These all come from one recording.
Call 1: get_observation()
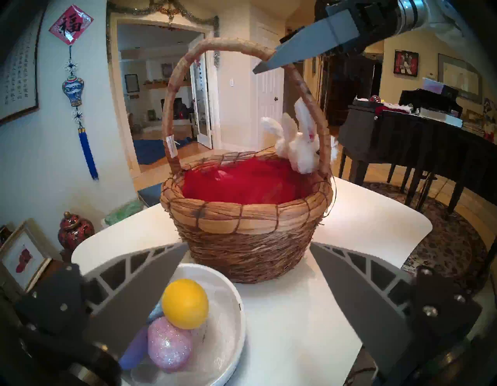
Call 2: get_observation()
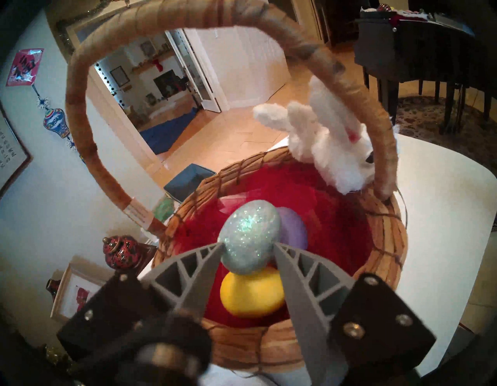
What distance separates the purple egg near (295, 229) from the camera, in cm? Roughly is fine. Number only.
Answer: 14
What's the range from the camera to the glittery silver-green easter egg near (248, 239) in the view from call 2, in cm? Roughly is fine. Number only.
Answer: 12
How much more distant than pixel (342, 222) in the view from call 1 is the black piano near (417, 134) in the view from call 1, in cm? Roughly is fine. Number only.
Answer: 51
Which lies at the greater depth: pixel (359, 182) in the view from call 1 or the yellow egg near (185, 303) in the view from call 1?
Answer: pixel (359, 182) in the view from call 1
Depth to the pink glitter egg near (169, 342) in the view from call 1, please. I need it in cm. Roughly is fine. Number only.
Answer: 14
